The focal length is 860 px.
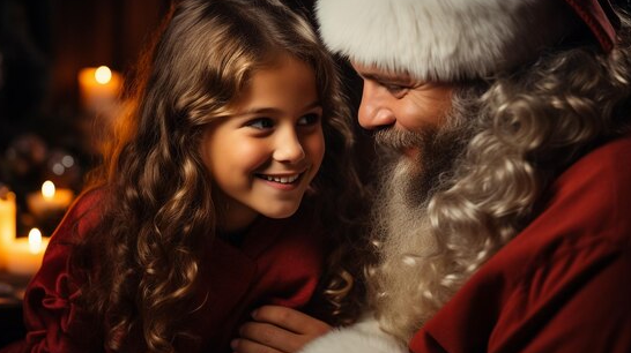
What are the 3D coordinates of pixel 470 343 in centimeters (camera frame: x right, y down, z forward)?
(26, 28, 145)

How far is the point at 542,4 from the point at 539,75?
126 mm

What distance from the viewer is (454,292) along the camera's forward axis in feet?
5.05

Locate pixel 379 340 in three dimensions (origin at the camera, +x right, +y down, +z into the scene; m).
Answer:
(0.12, 0.32, 1.67)

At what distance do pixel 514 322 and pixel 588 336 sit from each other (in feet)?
0.41

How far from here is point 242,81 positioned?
1.69m

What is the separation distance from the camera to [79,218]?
1.89m

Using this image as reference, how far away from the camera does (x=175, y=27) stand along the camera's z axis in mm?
1861

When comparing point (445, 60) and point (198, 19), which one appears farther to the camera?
point (198, 19)

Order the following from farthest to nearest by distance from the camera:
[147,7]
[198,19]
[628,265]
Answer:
[147,7] → [198,19] → [628,265]

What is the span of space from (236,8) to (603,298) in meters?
0.95

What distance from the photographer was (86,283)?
1.82m

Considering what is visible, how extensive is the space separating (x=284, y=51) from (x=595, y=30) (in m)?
0.60

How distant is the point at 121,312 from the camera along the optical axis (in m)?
1.77

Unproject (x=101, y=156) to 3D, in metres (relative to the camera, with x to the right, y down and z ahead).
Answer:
(-0.55, -0.05, 2.19)

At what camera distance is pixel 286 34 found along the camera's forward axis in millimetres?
1746

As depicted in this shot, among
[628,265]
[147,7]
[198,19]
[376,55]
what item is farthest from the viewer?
[147,7]

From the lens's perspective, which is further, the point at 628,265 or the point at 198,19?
the point at 198,19

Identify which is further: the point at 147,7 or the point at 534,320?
the point at 147,7

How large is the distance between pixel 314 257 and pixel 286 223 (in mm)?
104

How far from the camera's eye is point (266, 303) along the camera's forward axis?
6.25 feet

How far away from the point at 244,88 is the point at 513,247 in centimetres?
62

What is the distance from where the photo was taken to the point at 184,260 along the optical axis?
1768 mm
